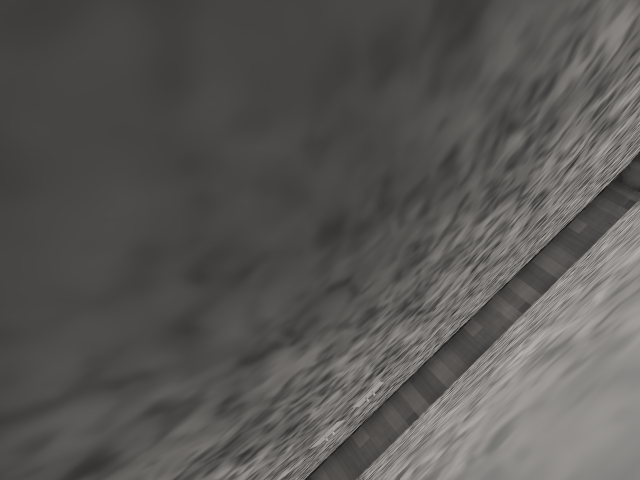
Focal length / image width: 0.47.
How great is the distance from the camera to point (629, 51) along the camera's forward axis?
27.4cm

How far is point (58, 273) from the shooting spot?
0.08m

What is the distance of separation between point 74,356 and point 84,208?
5.8cm

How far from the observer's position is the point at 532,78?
0.19m

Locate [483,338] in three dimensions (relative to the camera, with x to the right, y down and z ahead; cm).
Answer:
(62.9, 37.9, 121.5)

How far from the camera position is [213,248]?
0.11m

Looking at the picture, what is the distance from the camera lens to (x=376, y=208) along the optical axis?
168 mm

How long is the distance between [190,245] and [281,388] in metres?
0.20

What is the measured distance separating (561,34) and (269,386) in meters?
0.29

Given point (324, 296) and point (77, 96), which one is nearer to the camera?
point (77, 96)

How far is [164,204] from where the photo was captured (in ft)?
0.29

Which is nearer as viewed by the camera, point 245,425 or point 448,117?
point 448,117

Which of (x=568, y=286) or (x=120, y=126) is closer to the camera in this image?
(x=120, y=126)

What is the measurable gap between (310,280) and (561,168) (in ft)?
1.40

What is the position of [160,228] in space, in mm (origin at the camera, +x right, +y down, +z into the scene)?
(-47, -3, 92)

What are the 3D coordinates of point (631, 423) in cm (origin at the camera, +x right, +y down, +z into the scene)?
(7.3, 4.3, 7.4)

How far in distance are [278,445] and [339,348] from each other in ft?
0.71

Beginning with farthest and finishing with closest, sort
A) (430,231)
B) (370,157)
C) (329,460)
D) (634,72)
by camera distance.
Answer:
(329,460) → (634,72) → (430,231) → (370,157)

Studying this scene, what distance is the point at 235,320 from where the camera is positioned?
15.1 cm

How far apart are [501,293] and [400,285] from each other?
118.1 centimetres

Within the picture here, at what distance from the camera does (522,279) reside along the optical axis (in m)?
1.26

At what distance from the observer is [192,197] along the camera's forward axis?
0.09 metres

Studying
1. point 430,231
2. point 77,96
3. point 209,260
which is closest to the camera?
point 77,96
